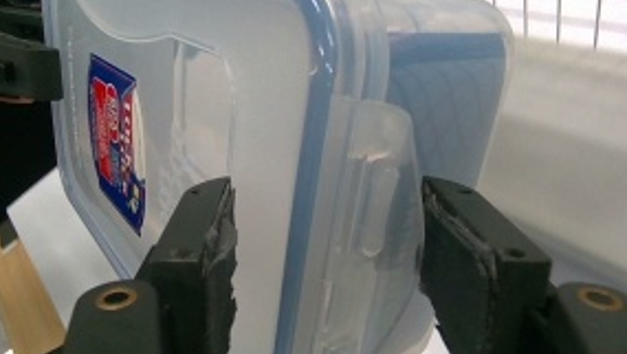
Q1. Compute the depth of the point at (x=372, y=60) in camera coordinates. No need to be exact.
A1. 3 inches

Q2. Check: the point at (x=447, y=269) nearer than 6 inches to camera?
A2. yes

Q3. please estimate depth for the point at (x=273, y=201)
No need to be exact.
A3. 4 inches

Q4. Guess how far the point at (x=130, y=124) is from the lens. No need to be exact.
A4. 7 inches

